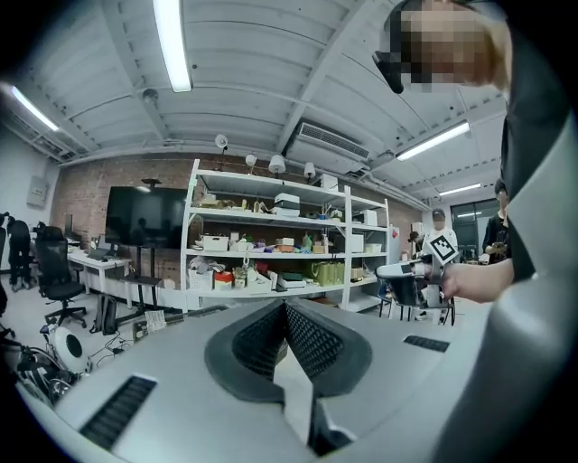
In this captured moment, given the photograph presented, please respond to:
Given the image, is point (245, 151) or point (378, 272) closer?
point (378, 272)

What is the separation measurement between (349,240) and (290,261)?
952 millimetres

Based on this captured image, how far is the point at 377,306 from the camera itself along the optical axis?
6.699 feet

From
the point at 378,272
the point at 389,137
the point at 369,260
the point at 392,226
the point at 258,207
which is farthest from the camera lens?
the point at 369,260

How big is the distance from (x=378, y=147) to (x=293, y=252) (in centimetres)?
246.3

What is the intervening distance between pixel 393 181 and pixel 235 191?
400.6 cm

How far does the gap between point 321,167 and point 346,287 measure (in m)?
2.112

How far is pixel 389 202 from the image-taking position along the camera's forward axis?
3.269m

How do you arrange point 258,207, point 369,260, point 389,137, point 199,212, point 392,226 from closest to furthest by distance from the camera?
point 199,212 < point 258,207 < point 389,137 < point 392,226 < point 369,260

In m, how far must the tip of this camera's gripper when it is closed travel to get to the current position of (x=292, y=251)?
1.523

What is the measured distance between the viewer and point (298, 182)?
2331mm

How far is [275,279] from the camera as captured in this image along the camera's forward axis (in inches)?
55.84

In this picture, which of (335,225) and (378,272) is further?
(335,225)

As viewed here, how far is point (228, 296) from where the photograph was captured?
1.264 metres

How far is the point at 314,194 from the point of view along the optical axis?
6.151 feet

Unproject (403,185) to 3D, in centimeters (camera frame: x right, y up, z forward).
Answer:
(346.7, 140.9, 323.3)

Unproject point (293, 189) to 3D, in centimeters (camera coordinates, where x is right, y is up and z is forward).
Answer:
(7.5, 55.6, 169.4)

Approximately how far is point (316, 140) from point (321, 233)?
1.538 meters

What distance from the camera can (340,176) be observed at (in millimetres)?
2573

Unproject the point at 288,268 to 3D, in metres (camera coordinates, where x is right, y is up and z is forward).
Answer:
(0.022, -0.560, 2.125)

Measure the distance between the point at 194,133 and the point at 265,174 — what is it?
4.801 feet

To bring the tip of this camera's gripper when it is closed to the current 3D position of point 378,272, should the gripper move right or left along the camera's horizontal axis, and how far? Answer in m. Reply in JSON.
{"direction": "right", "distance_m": 0.193}

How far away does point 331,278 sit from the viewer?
5.627 feet

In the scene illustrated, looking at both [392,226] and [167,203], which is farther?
[392,226]

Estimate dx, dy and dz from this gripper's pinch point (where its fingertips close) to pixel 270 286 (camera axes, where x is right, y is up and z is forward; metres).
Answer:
(-0.183, -0.506, 1.259)

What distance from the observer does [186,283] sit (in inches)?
48.75

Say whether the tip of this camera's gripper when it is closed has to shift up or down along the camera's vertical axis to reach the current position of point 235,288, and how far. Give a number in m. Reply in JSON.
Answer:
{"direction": "down", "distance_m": 0.557}
